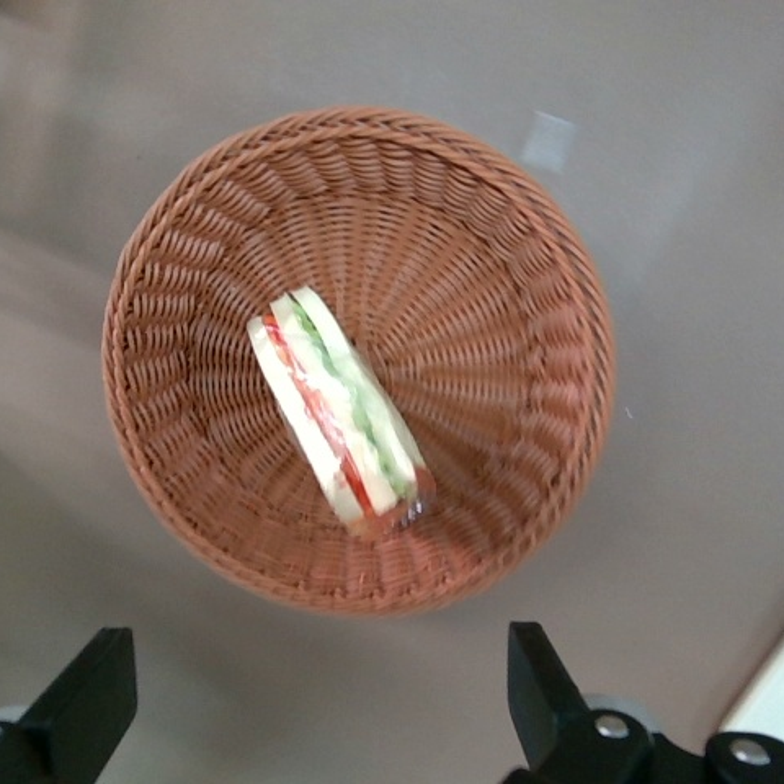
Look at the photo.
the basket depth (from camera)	38 cm
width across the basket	29 cm
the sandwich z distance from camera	33 cm
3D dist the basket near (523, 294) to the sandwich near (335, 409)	14 cm
